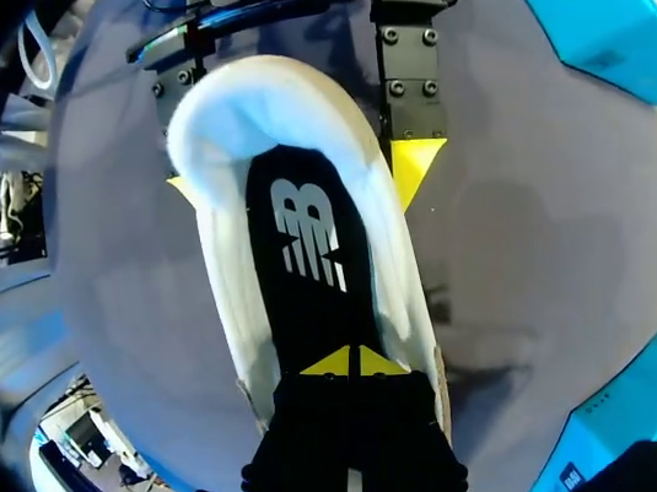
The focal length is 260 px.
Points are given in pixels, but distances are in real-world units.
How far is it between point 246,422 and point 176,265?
0.150 metres

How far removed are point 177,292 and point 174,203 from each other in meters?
0.067

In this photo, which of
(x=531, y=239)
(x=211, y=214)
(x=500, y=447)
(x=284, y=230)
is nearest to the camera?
(x=211, y=214)

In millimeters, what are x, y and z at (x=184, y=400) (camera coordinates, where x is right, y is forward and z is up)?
(-145, 191, -147)

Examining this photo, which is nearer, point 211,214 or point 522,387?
point 211,214

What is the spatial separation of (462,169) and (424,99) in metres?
0.090

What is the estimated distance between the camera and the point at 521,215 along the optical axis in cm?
14.7

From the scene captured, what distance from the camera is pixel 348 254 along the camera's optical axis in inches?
4.97

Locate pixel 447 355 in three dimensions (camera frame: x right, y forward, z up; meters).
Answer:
(0.087, 0.164, -0.081)

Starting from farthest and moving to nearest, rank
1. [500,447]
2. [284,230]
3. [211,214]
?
[500,447] > [284,230] > [211,214]

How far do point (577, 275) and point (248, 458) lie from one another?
371 millimetres

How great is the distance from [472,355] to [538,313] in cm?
6.9

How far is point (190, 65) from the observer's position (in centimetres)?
7.2

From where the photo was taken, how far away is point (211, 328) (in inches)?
6.91

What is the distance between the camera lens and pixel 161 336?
18.2cm

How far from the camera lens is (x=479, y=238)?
152 mm

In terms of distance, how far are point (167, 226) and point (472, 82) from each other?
24.7cm

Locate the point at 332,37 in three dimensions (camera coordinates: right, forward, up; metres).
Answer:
(-0.002, 0.142, 0.151)

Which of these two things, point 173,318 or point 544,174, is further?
point 173,318

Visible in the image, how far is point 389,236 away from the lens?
0.239 ft

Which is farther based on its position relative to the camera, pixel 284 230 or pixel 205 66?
pixel 205 66

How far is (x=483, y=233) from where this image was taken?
0.152m

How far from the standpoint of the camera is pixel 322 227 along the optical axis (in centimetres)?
12.4
